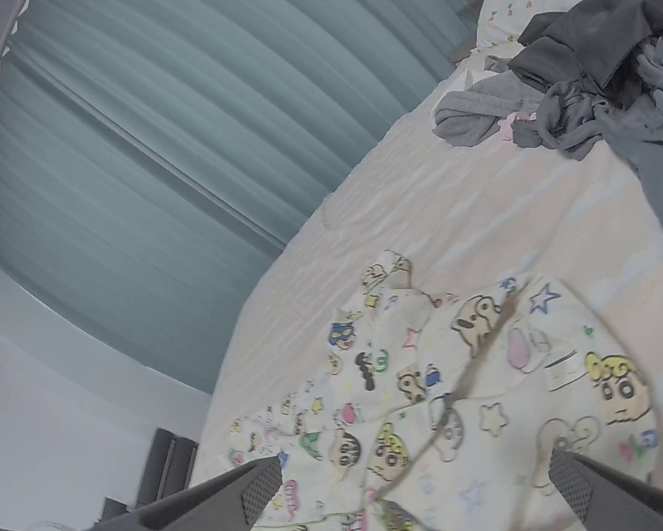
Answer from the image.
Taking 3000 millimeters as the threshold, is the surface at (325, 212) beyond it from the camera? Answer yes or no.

no

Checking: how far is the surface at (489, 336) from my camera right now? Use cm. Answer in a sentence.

In this image, the depth of the surface at (489, 336) is roughly 18.5 centimeters.

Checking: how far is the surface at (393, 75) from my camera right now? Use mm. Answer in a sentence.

From the viewpoint of this photo, the surface at (393, 75) is 1271 millimeters away.

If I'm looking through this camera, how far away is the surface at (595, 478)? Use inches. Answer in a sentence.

In camera coordinates, the surface at (595, 478) has a depth of 1.6 inches.

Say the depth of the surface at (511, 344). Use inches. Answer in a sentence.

The surface at (511, 344) has a depth from the camera of 6.7 inches.

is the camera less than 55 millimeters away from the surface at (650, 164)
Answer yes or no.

no

